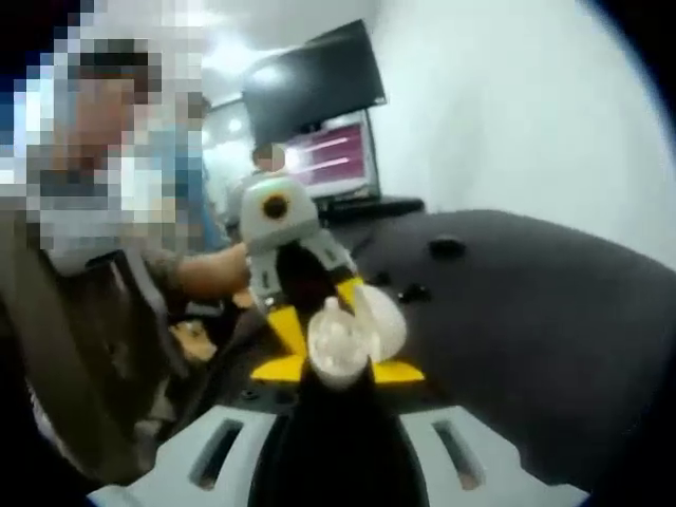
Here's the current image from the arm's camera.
### Which is the far one, the surface at 428,208 or the surface at 334,259?
The surface at 428,208

### distance from camera to the surface at 521,304?
149 millimeters

### The surface at 425,426 is how far from the camera?
48 millimeters

### Ranking the surface at 345,298 and the surface at 420,85 by distance from the camera, which comes out farther?
The surface at 420,85

